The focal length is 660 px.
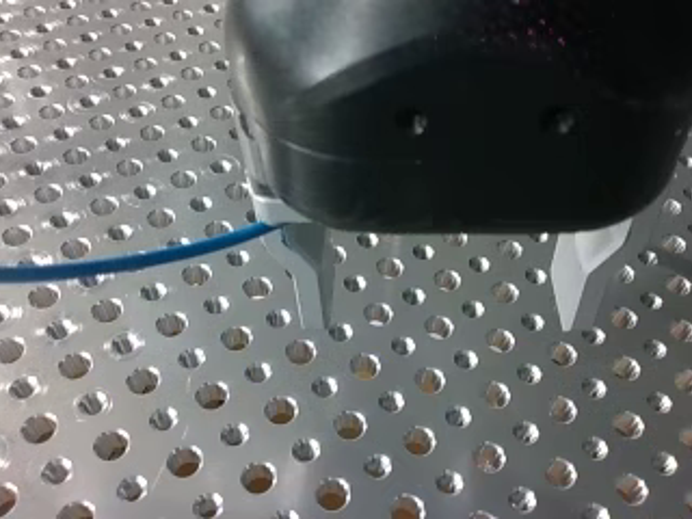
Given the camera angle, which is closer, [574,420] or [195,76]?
[574,420]

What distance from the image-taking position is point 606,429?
7.41 inches

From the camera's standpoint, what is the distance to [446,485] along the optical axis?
0.587 ft

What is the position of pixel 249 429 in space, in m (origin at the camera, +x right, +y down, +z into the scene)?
(-0.027, 0.047, 0.184)

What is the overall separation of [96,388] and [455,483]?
104 millimetres

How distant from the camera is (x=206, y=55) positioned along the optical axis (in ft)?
0.958

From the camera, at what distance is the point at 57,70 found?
0.915ft

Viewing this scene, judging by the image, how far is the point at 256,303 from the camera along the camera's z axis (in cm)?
21.0

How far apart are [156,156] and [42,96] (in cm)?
5.9

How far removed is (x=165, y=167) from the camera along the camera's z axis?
0.812 ft

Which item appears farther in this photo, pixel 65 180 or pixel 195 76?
pixel 195 76

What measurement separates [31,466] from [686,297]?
20.8 cm

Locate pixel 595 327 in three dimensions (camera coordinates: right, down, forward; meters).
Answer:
(0.082, 0.022, 0.211)

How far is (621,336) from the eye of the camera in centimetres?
20.9

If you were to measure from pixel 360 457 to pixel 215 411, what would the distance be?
0.140 feet

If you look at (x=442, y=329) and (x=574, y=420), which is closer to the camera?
(x=574, y=420)

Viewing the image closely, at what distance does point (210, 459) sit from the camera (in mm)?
178
